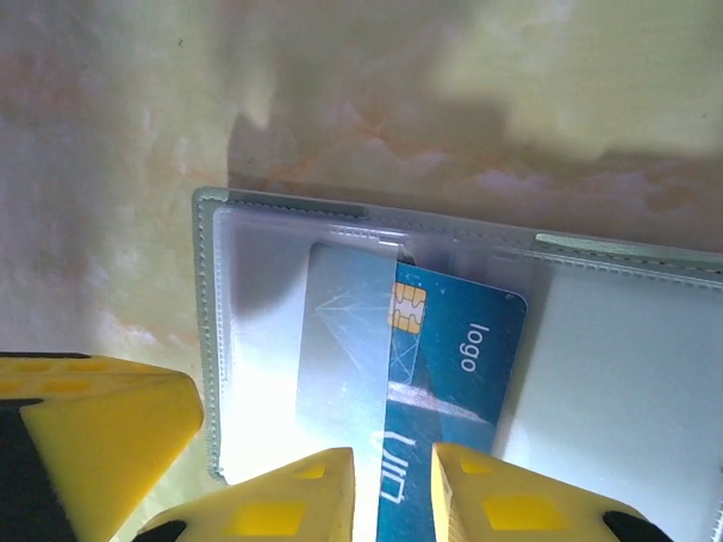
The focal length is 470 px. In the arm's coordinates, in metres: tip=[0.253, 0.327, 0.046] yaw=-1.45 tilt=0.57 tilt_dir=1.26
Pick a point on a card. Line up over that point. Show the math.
Card: at (459, 393)
Where the gripper would land: (437, 422)
Error right in the image ~ 0.005 m
Error up in the image ~ 0.007 m
Image right, in the arm's axes = (cos(yaw), sin(yaw)) = (cos(-1.45), sin(-1.45)) = (0.121, -0.993)
Image up, in the arm's axes = (-sin(yaw), cos(yaw)) = (0.993, 0.121)
Move = error right * image right + error up * image up = 0.005 * (0.121, -0.993) + 0.007 * (0.993, 0.121) = (0.008, -0.004) m
Goal = tip + move = (0.253, 0.327) + (0.008, -0.004) = (0.261, 0.323) m
Length of the move = sqrt(0.008**2 + (-0.004)**2) = 0.009 m
Lined up before moving (within 0.02 m)? 0.009 < 0.02, so yes
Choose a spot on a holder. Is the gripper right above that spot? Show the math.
Holder: at (643, 381)
Where the gripper would land: (437, 422)
Error right in the image ~ 0.042 m
Error up in the image ~ 0.016 m
Image right, in the arm's axes = (cos(yaw), sin(yaw)) = (cos(-1.45), sin(-1.45)) = (0.121, -0.993)
Image up, in the arm's axes = (-sin(yaw), cos(yaw)) = (0.993, 0.121)
Move = error right * image right + error up * image up = 0.042 * (0.121, -0.993) + 0.016 * (0.993, 0.121) = (0.021, -0.040) m
Goal = tip + move = (0.253, 0.327) + (0.021, -0.040) = (0.274, 0.287) m
Length of the move = sqrt(0.021**2 + (-0.040)**2) = 0.045 m
Lined up (within 0.02 m)? 0.045 >= 0.02, so no
